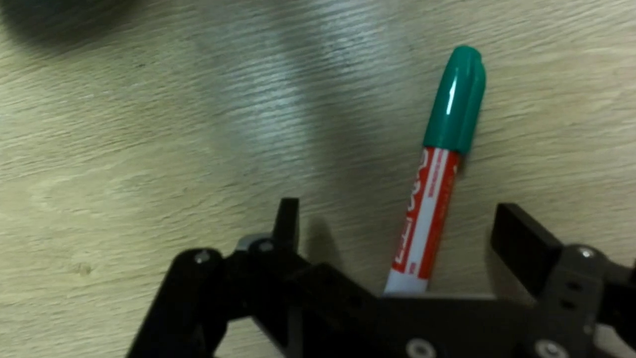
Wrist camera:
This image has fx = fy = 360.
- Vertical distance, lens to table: 18.5 cm
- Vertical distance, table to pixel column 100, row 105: 0.0 cm
